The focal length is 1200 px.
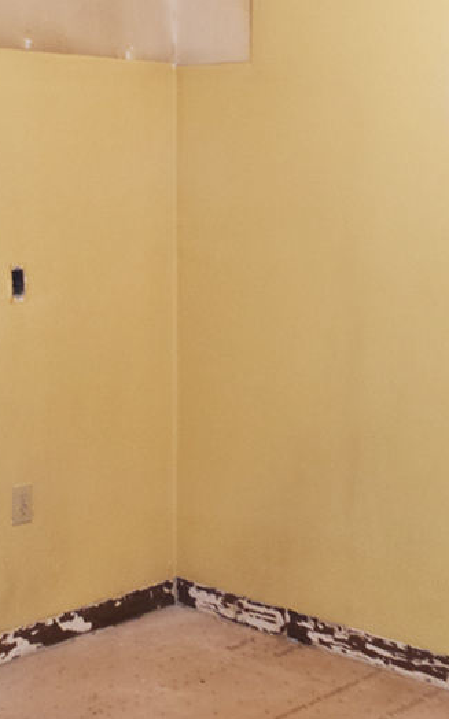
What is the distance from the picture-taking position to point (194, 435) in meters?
4.08

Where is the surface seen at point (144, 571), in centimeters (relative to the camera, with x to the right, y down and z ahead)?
(-27, 71, 408)

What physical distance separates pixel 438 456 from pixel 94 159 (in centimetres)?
139

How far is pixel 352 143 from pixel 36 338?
1.11 m

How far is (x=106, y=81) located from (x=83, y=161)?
27 centimetres

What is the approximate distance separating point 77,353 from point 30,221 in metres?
0.45

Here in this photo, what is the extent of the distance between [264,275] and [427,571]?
103 cm

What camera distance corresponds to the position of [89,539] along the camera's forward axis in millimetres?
3887

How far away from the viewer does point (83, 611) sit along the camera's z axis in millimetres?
3884

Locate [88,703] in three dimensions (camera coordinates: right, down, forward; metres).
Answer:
(-0.38, 0.95, 3.40)

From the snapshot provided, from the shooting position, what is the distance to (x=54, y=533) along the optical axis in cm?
377

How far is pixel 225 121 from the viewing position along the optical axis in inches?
151

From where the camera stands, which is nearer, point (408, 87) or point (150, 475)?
point (408, 87)

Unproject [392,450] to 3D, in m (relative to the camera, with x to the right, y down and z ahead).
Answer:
(0.49, 0.27, 3.55)

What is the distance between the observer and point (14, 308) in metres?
3.57

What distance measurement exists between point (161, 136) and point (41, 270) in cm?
67

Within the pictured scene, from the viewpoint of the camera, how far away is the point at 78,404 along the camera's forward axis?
3.80 meters

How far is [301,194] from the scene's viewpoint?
3.68 metres

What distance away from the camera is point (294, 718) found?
131 inches
